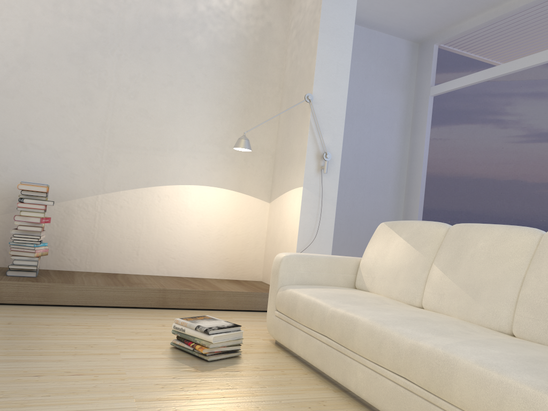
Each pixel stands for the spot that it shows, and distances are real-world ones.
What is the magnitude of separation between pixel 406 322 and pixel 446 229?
0.84 metres

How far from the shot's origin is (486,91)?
9.44 metres

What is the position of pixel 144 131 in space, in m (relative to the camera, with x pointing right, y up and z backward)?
(-1.17, 0.67, -4.27)

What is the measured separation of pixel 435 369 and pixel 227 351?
1.25 m

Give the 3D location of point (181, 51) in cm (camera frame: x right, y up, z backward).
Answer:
(-86, 143, -439)

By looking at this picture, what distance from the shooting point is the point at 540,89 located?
9.01 m

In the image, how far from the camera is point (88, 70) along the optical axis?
161 inches

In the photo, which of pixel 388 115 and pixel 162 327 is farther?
pixel 388 115

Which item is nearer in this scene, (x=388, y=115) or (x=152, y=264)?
(x=152, y=264)

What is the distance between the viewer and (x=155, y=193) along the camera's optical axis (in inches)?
170

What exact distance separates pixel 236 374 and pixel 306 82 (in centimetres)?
280

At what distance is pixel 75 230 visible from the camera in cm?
405

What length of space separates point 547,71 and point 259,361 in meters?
9.41

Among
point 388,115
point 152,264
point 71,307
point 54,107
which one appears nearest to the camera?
point 71,307

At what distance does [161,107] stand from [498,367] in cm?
361

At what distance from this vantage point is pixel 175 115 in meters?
4.38

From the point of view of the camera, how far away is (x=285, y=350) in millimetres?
2837

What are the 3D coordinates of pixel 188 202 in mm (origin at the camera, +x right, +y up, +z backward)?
(-797, 32, -4429)

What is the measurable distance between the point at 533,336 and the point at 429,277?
0.69 meters

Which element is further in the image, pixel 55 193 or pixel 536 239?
pixel 55 193

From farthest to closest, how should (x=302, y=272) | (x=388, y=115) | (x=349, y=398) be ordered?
(x=388, y=115) > (x=302, y=272) > (x=349, y=398)

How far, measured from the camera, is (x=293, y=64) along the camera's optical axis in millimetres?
4591

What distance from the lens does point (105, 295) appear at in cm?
348
